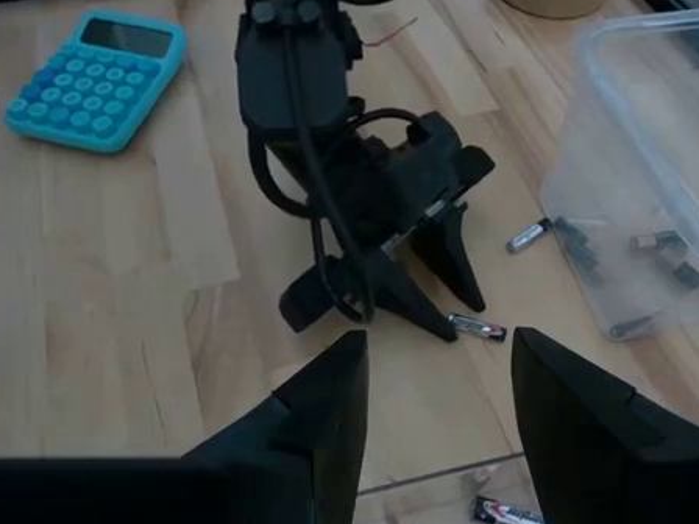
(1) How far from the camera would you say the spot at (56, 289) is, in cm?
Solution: about 38.4 centimeters
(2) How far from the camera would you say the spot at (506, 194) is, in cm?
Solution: about 42.4 centimeters
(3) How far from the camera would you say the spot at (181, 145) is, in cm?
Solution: about 45.4 centimeters
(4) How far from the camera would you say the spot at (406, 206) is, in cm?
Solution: about 30.6 centimeters
